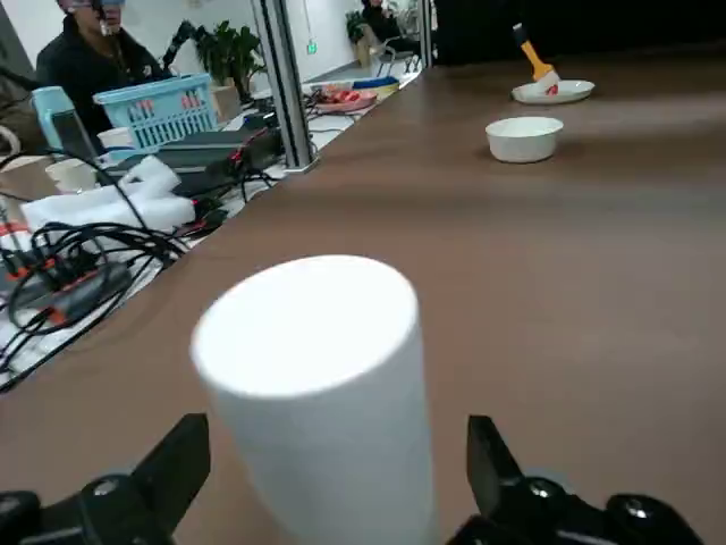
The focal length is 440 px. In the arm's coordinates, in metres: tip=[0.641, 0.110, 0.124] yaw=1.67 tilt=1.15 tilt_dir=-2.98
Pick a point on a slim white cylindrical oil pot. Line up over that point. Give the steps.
Slim white cylindrical oil pot: pixel (320, 399)
Going straight down, the gripper lands at: (341, 421)
Offset right in the picture ≈ 0.007 m (measured parallel to the ground, though from here the point appears left of the landing spot)
Offset up in the picture ≈ -0.038 m (measured parallel to the ground, though from here the point appears above the landing spot)
Picture right, in the arm's axes = (cos(yaw), sin(yaw)) = (cos(1.67), sin(1.67)) = (-0.099, 0.995)
Picture up, in the arm's axes = (-sin(yaw), cos(yaw)) = (-0.995, -0.099)
Move = offset right * picture right + offset up * picture up = 0.007 * (-0.099, 0.995) + (-0.038) * (-0.995, -0.099) = (0.037, 0.011) m
Target = tip + move = (0.641, 0.110) + (0.037, 0.011) = (0.678, 0.121) m
Distance to move = sqrt(0.037^2 + 0.011^2) = 0.039 m
Lined up to begin with (within 0.02 m)? 0.039 >= 0.02, so no
